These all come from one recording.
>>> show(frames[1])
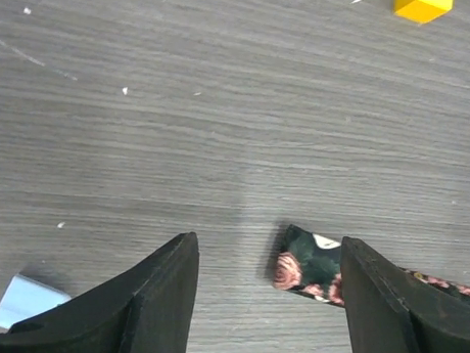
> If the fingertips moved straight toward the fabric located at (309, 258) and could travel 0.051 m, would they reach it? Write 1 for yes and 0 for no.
0
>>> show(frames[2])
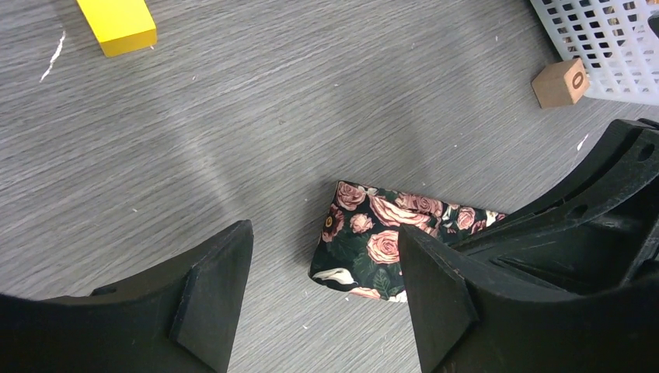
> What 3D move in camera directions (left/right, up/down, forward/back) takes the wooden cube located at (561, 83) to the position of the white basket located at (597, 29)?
0.013 m to the right; 0.036 m up; 0.023 m back.
